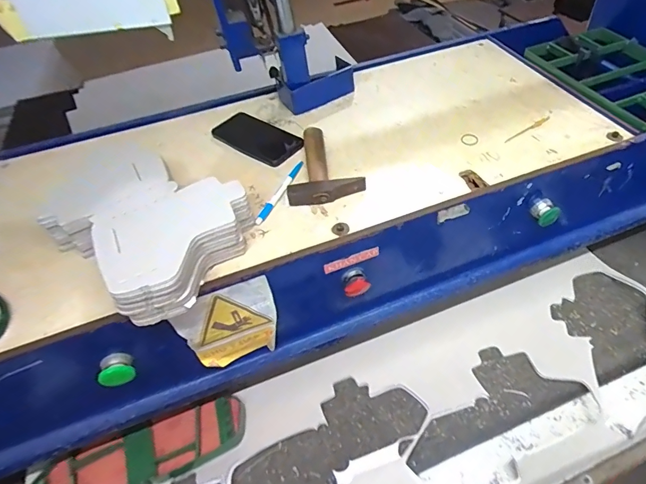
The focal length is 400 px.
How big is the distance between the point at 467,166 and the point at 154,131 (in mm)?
562

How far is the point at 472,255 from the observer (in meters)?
0.66

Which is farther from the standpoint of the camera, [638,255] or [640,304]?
[638,255]

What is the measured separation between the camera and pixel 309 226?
0.56m

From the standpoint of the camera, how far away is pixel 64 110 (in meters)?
1.89

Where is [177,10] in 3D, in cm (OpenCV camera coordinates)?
(-22.5, -36.5, 66.0)

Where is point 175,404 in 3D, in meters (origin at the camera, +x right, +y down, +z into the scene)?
(-0.217, 0.241, 0.623)

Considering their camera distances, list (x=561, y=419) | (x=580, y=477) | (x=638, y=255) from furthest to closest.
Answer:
1. (x=638, y=255)
2. (x=561, y=419)
3. (x=580, y=477)

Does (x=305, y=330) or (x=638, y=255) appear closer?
(x=305, y=330)

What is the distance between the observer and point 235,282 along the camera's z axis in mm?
503

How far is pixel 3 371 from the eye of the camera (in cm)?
48.5

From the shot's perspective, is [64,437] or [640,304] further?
[640,304]

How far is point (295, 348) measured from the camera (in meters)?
0.64

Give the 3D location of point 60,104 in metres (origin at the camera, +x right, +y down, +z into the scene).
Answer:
(-1.106, -0.586, 1.833)

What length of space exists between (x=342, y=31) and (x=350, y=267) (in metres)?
2.29

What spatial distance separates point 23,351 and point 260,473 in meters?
0.37

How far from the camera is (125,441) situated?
66.7 centimetres

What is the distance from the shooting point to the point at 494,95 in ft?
2.37

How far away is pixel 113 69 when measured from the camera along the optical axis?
1621 millimetres

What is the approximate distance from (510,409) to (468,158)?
0.42m

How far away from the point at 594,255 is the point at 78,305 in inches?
35.43

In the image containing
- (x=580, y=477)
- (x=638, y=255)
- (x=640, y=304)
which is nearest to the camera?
(x=580, y=477)

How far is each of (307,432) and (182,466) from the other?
0.620 feet
